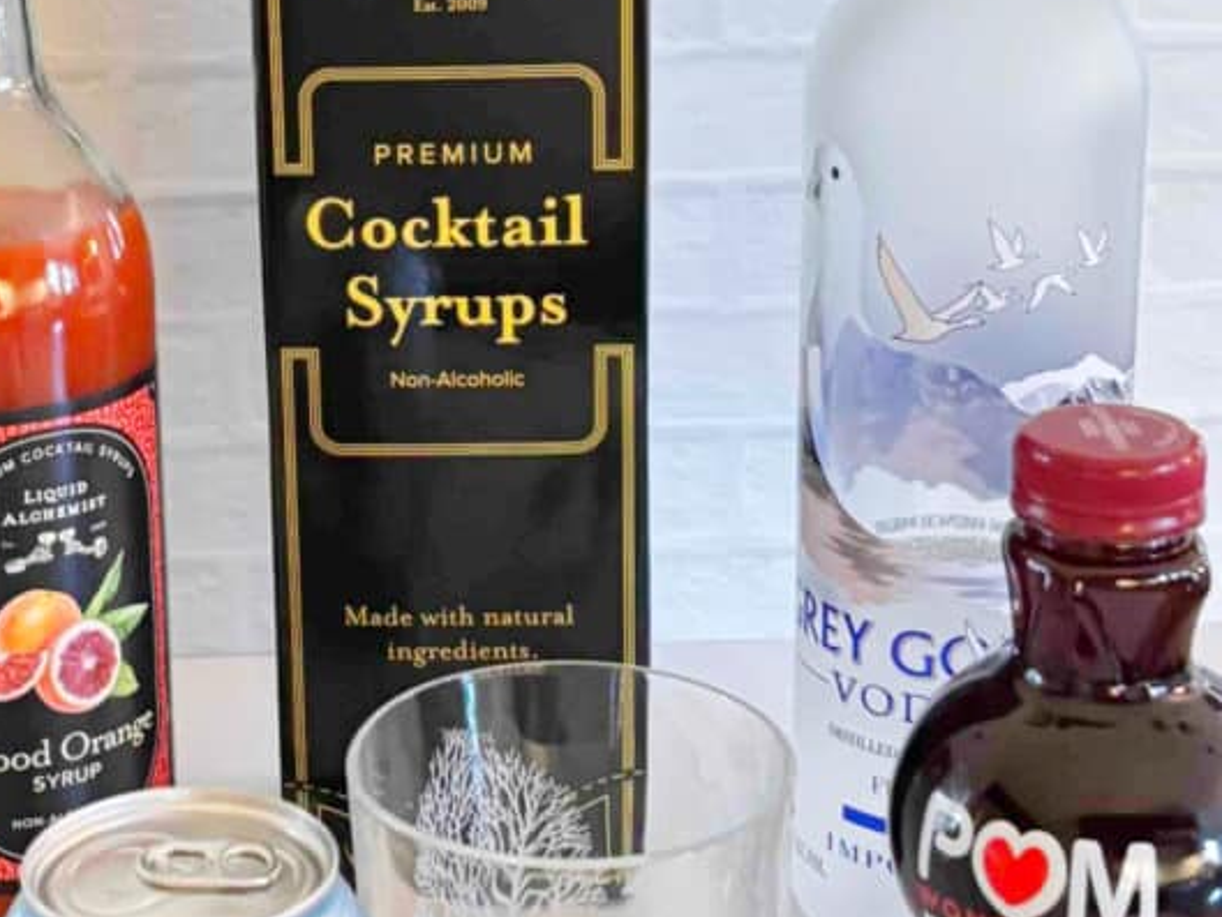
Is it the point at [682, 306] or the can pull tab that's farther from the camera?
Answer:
the point at [682, 306]
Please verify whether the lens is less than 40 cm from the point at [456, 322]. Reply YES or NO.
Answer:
NO
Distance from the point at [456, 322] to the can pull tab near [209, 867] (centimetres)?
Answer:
22 cm
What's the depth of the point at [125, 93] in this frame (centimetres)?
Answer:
108 cm
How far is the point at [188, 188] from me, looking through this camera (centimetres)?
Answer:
109 cm
